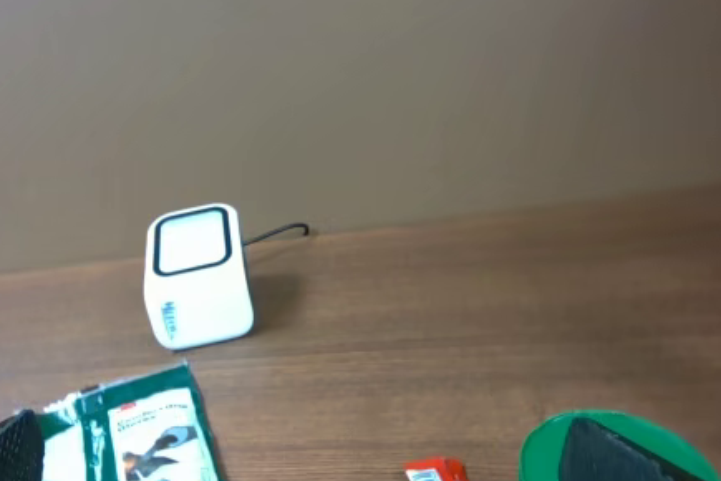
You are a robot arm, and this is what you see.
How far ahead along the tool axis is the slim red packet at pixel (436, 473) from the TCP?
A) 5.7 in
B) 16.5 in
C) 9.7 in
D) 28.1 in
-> A
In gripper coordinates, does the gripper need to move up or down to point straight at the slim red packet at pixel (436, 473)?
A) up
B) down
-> B
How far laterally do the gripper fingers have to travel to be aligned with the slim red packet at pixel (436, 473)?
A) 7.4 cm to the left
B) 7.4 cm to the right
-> B
